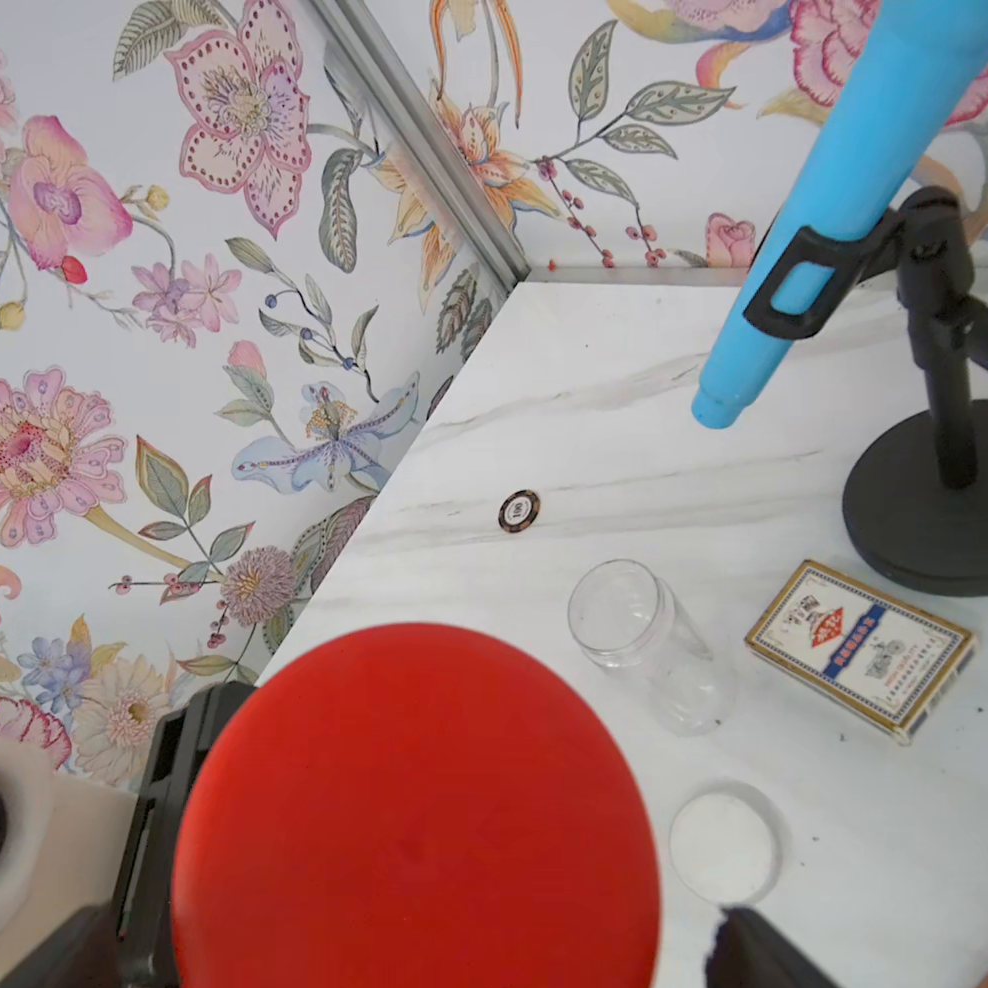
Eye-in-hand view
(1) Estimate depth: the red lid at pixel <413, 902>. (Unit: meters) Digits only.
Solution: 0.084
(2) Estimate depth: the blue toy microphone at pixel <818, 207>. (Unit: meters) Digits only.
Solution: 0.251
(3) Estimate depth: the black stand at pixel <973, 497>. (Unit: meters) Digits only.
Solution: 0.357
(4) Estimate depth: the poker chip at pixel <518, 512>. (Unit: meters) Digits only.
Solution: 0.596
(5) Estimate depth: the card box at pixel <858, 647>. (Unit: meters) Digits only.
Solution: 0.359
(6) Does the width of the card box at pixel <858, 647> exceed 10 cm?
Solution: No.
